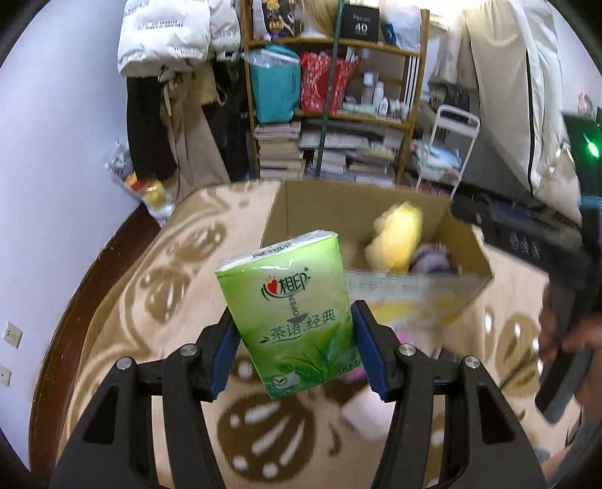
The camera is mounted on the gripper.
the point at column 178, row 212 distance from viewpoint: 0.45 meters
sensor-to-point at column 428, row 187 distance: 1.05 meters
open cardboard box position in the image: column 320, row 210
